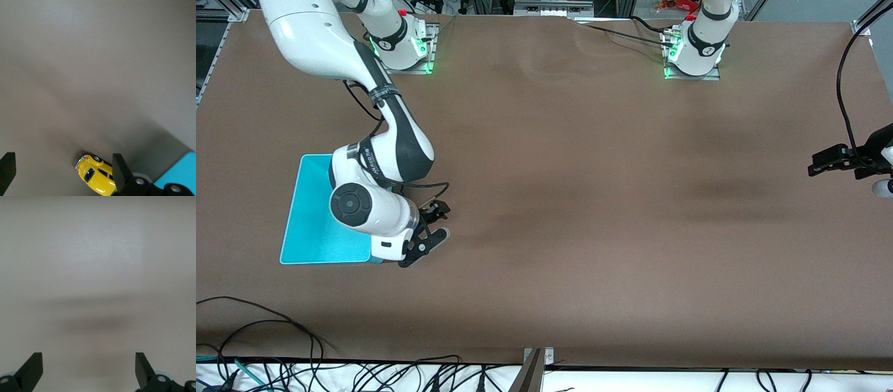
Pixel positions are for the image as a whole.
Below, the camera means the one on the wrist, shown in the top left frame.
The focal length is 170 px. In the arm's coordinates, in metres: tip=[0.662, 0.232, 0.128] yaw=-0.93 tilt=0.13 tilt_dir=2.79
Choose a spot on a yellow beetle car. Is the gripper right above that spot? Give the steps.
Yellow beetle car: at (96, 176)
Where the gripper would land: (76, 119)
Gap right in the image ≈ 0.033 m
Gap up in the image ≈ -0.087 m
Image right, in the arm's axes = (cos(yaw), sin(yaw)) = (cos(-0.93), sin(-0.93)) = (0.598, -0.802)
Image up, in the arm's axes = (-sin(yaw), cos(yaw)) = (0.802, 0.598)
Move = gap right * image right + gap up * image up = 0.033 * (0.598, -0.802) + (-0.087) * (0.802, 0.598) = (-0.050, -0.078) m
Target = tip + move = (0.662, 0.232) + (-0.050, -0.078) = (0.612, 0.154) m
Length of the move = sqrt((-0.050)^2 + (-0.078)^2) = 0.093 m
Lined up (within 0.02 m)? 0.093 >= 0.02, so no
